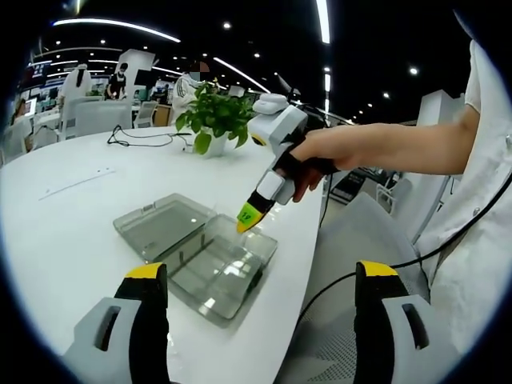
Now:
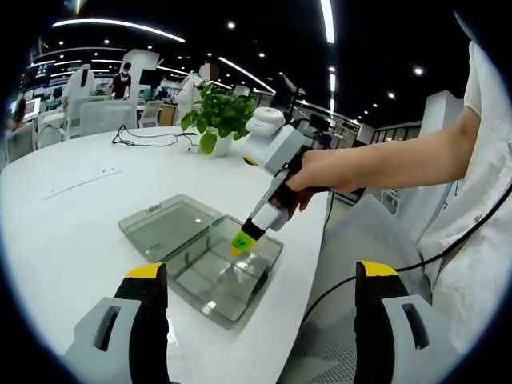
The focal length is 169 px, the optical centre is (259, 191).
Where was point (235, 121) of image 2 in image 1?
[230, 120]
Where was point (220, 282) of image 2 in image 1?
[215, 280]
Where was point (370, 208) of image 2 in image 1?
[365, 206]
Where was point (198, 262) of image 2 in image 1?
[193, 261]
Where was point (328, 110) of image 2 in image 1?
[323, 110]
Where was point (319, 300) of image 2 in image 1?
[315, 298]
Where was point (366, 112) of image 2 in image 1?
[360, 112]
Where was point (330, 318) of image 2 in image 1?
[327, 317]
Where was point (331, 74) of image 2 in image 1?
[326, 74]
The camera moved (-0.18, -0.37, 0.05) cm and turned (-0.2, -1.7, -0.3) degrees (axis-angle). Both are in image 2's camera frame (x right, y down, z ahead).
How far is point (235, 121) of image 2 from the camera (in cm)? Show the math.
In image 1: (230, 120)
Lens distortion: small
Corrected for the turn = (230, 120) rotated by (0.2, 1.7, 0.3) degrees = (235, 119)
Disparity in y = 119 - 121 = -2 px, too small to triangulate
Depth ≈ 62.0 cm
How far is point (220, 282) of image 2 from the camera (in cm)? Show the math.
In image 1: (215, 280)
Lens distortion: too large to triangulate
Depth ≈ 21.4 cm
